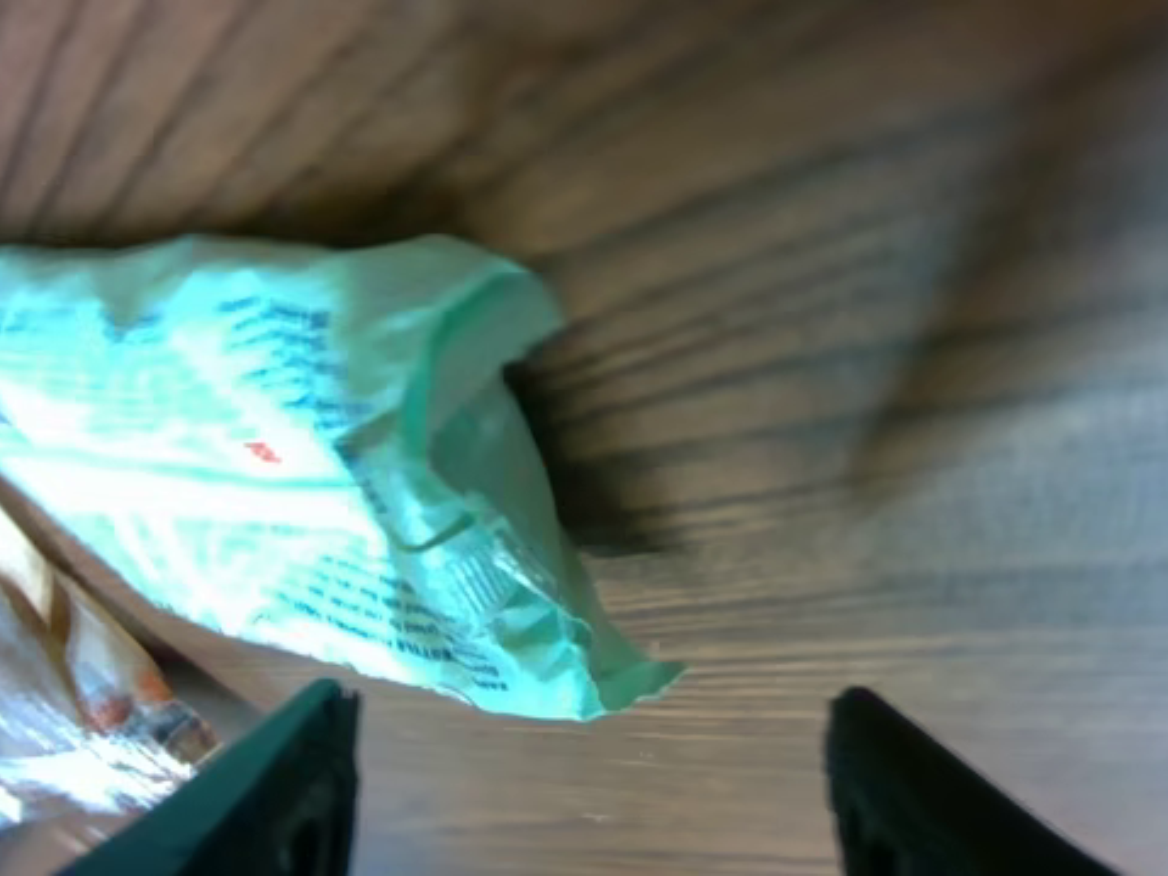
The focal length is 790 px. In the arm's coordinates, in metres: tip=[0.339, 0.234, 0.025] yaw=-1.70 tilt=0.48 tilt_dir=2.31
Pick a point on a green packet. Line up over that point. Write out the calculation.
Green packet: pixel (234, 397)
Spot straight below the gripper: (683, 524)
Offset right in the image ≈ -0.048 m
Offset up in the image ≈ 0.032 m
Image right, in the arm's axes = (cos(yaw), sin(yaw)) = (cos(-1.70), sin(-1.70)) = (-0.129, -0.992)
Image up, in the arm's axes = (-sin(yaw), cos(yaw)) = (0.992, -0.129)
Move = offset right × image right + offset up × image up = -0.048 × (-0.129, -0.992) + 0.032 × (0.992, -0.129) = (0.038, 0.043) m
Target = tip + move = (0.339, 0.234) + (0.038, 0.043) = (0.377, 0.277) m
Distance to move = √(0.038² + 0.043²) = 0.057 m
Lined up to begin with (within 0.02 m)? 0.057 ≥ 0.02, so no
